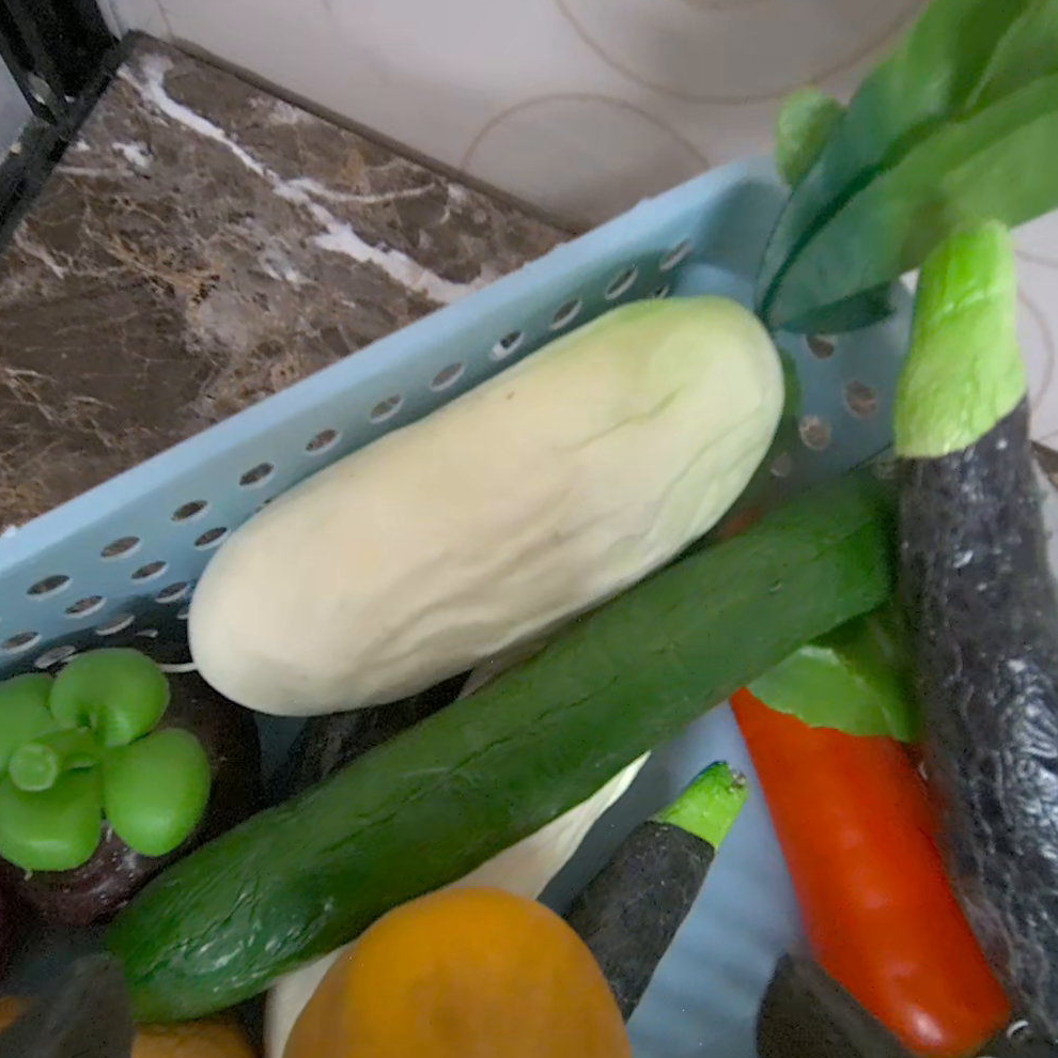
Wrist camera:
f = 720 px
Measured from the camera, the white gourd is 13.3 centimeters away.
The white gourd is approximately 4.5 centimeters in width.
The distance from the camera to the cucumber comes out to 13.4 centimeters.
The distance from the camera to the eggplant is 13.1 centimeters.
